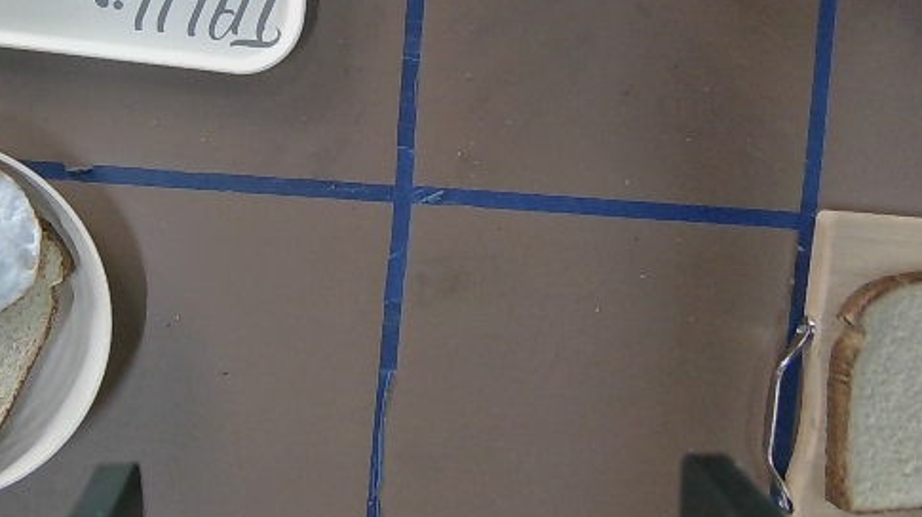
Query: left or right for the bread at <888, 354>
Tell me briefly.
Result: Looks like right.
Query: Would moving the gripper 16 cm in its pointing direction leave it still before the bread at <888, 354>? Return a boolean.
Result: true
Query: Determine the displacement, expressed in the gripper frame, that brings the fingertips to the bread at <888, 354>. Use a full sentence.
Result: The gripper should go 29.2 cm to the right, 8.7 cm down and 32.4 cm forward.
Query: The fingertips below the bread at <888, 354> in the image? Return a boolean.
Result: True.
